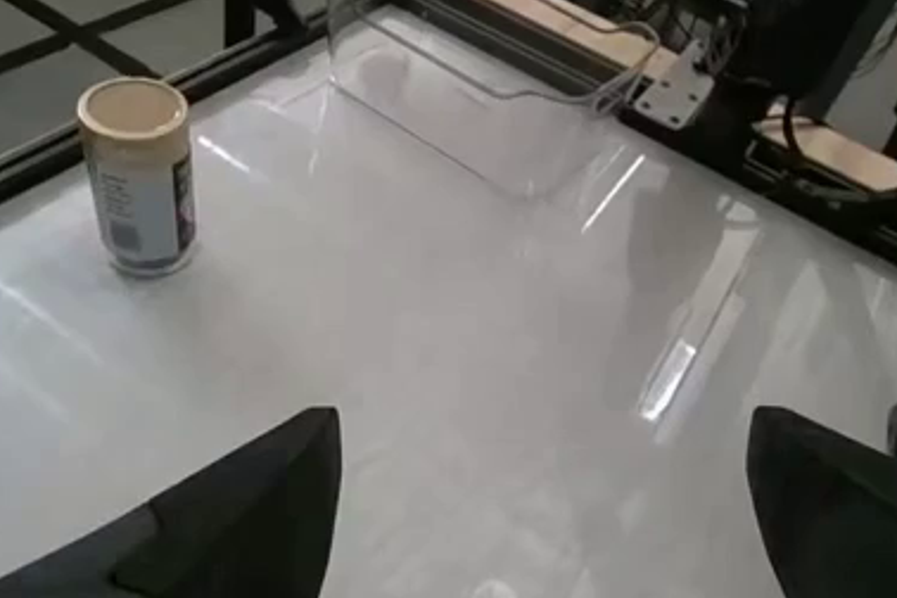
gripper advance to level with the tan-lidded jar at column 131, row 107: 0.37 m
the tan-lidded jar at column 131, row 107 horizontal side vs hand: left
